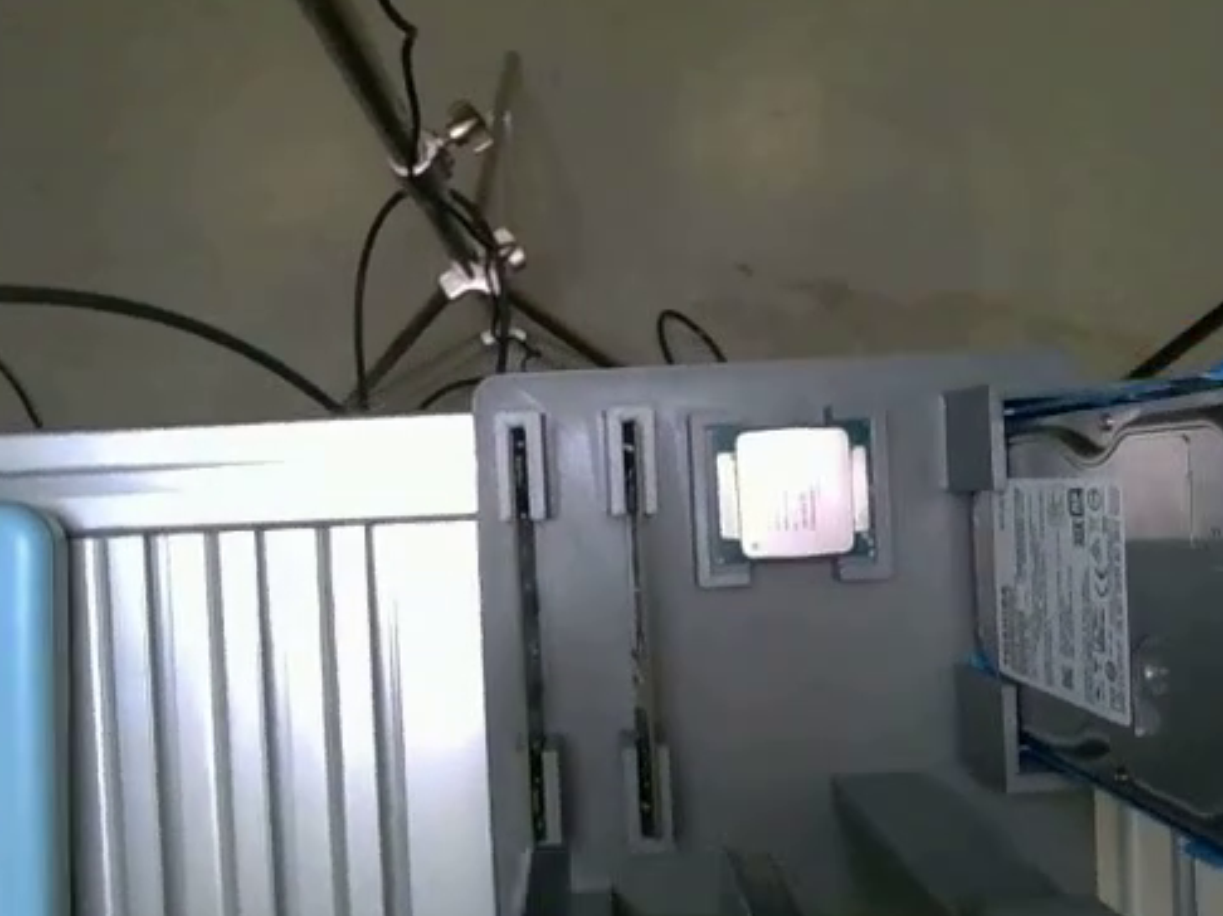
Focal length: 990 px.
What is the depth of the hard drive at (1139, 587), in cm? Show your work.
Real span ≈ 9.9 cm
Edges: (1132, 403), (1148, 807)
Span in pixels = sqrt((1148 - 1132)^2 + (807 - 403)^2) = 404 px
Depth = focal length * real span / span in pixels = 990 * 9.9 / 404 = 24.3 cm
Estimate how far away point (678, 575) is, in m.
0.340
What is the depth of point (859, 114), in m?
1.186
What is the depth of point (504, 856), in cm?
34.3
